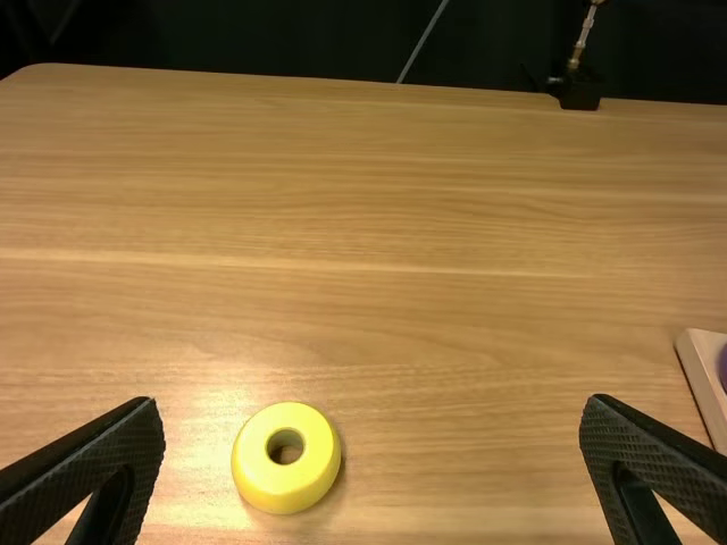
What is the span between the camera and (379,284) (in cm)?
30.0

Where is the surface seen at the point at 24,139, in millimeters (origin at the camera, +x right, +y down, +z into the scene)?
(-321, -123, 411)

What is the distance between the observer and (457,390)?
243mm

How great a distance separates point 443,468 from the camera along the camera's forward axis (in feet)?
0.689

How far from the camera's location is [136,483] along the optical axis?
7.2cm

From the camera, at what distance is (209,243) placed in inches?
12.58

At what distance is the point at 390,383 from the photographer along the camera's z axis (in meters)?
0.243

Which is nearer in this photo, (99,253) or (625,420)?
(625,420)

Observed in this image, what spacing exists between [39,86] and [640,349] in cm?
63.5

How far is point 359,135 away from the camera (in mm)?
457

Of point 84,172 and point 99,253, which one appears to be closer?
point 99,253

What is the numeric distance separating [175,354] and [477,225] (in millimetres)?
239

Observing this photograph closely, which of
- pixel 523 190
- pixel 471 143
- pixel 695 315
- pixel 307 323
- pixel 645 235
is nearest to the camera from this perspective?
pixel 307 323

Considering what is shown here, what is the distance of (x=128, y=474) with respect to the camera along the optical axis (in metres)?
0.070

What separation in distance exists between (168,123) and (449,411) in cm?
39.8

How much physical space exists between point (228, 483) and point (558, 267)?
0.258m

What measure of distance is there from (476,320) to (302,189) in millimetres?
188

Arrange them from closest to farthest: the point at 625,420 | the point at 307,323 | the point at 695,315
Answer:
the point at 625,420 → the point at 307,323 → the point at 695,315

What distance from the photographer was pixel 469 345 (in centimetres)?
26.6

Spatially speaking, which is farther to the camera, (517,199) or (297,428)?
(517,199)

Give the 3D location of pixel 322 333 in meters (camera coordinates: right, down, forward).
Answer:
(-0.027, 0.038, 0.266)

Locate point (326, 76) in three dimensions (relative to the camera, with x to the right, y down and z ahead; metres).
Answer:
(-0.055, -0.262, 0.599)

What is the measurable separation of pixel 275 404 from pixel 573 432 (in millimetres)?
152
